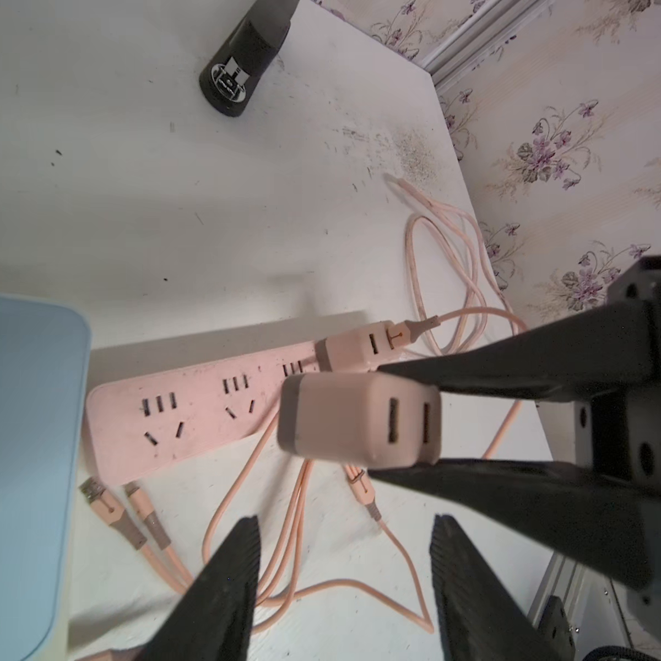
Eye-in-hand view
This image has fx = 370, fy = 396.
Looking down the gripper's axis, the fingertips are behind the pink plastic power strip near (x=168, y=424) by 0.083 m.
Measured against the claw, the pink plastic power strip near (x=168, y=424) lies left.
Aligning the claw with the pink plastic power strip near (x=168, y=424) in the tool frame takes 0.090 m left and 0.038 m down.
